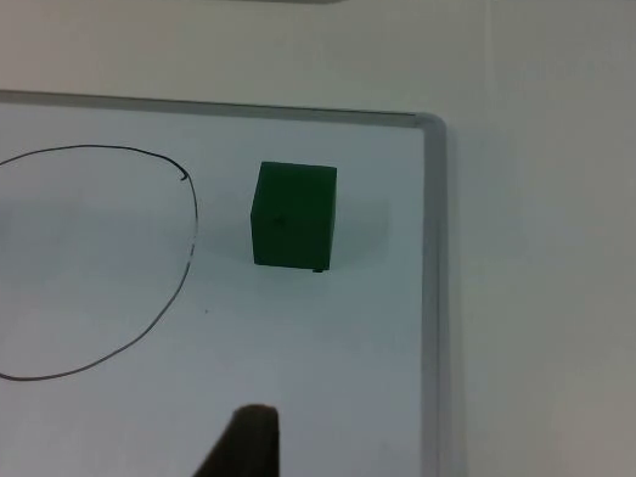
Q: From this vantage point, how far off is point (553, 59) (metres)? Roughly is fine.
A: 0.65 m
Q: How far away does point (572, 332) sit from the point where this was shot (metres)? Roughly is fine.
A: 0.45 m
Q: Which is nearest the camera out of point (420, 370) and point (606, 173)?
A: Point (420, 370)
